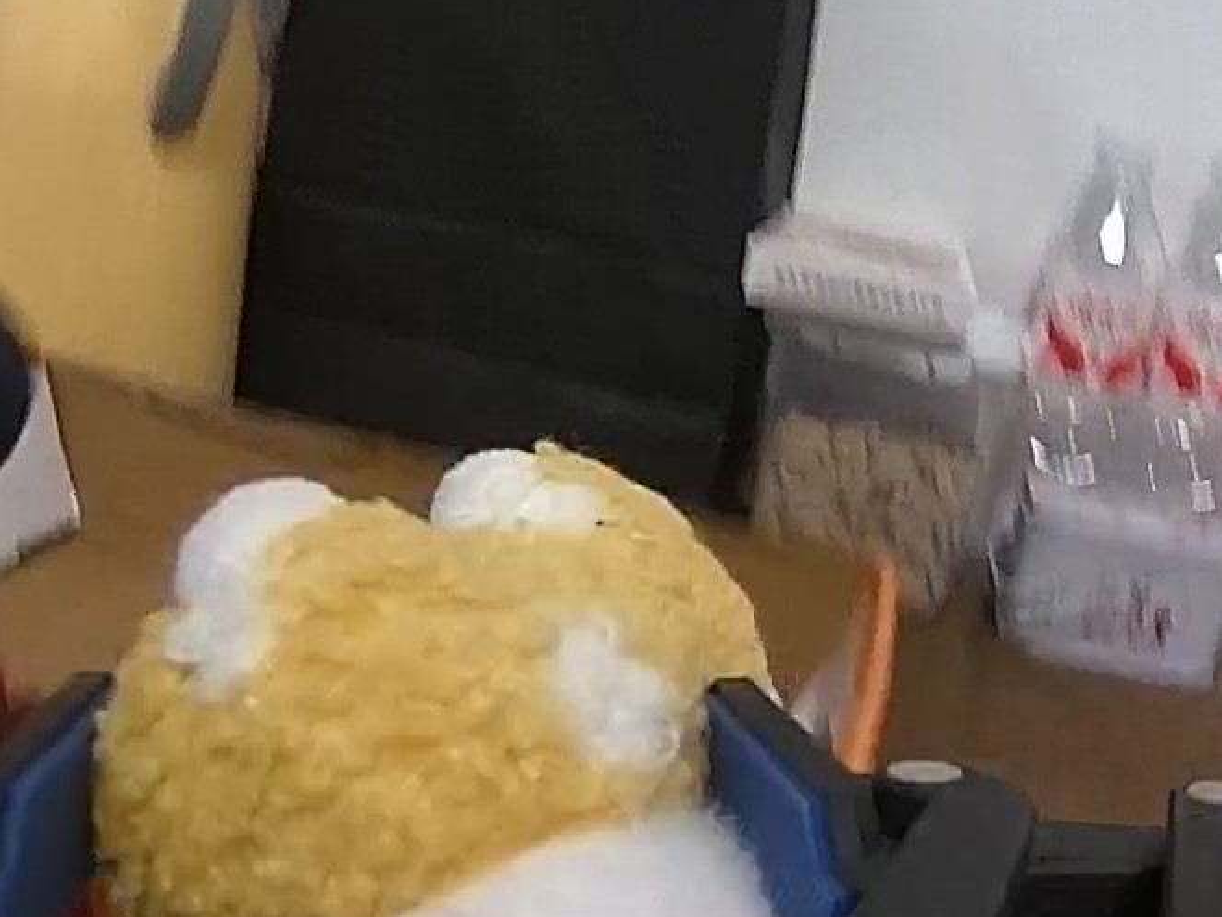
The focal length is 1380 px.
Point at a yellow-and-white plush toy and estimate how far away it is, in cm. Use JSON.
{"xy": [408, 825], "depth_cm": 10.5}
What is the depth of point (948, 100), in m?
0.652
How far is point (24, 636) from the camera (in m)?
0.447
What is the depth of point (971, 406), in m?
0.545
